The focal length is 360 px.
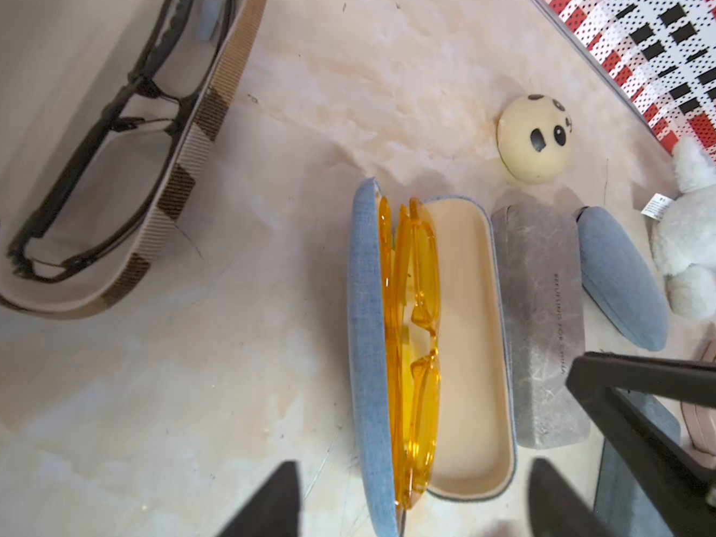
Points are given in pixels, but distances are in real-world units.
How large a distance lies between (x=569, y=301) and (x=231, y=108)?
0.245 meters

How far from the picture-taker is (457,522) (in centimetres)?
21.8

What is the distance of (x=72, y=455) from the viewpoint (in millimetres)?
151

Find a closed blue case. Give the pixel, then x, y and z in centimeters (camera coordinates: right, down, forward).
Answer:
(624, 277), at (23.4, 0.8, 28.8)

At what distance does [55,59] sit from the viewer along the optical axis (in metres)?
0.169

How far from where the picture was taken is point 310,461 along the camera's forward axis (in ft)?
0.611

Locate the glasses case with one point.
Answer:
(467, 345)

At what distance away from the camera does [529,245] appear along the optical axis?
0.239 m

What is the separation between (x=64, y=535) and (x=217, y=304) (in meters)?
0.091

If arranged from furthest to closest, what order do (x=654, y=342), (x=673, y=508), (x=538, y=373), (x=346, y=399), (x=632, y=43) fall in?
(x=632, y=43) > (x=654, y=342) > (x=538, y=373) > (x=346, y=399) > (x=673, y=508)

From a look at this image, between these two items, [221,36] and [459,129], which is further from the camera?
[459,129]

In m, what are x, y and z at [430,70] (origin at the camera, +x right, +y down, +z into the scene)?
(0.056, -0.138, 0.268)

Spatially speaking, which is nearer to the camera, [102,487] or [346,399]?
[102,487]

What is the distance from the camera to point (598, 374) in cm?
14.7

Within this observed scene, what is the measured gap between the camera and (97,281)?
0.130 metres

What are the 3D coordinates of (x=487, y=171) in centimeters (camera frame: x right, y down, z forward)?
(10.4, -7.3, 27.9)

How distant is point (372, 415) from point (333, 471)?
6.5 cm

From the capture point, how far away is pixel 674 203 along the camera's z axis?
0.366m

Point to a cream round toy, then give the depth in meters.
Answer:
[532,139], 0.263 meters

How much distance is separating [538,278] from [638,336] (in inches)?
6.58
